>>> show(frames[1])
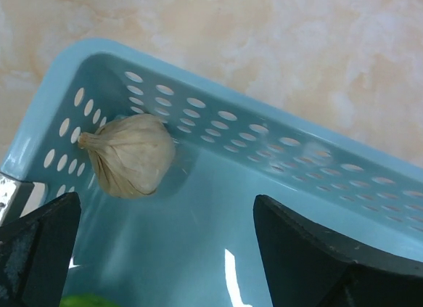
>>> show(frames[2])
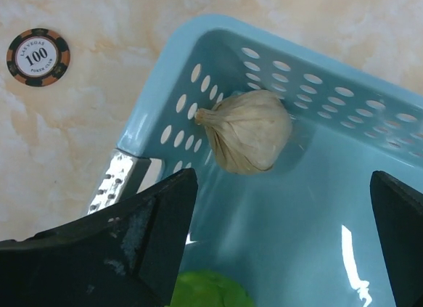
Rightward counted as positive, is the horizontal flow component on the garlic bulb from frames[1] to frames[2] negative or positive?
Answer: positive
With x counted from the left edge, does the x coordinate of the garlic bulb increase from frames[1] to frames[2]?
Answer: yes
